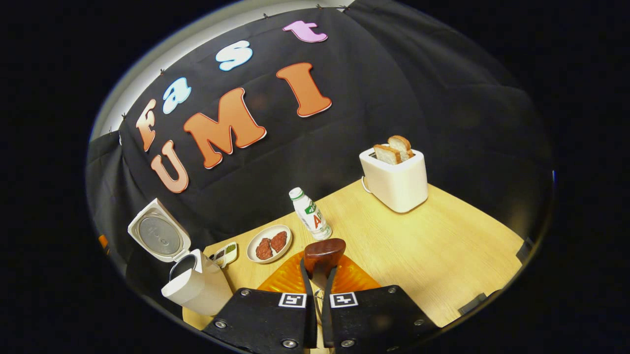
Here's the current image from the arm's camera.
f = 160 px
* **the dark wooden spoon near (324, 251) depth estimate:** 99 mm
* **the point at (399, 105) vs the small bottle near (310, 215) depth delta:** 214 mm
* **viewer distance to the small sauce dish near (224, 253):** 565 mm
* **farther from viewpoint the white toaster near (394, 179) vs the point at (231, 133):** The point at (231, 133)
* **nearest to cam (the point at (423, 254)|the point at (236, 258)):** The point at (423, 254)
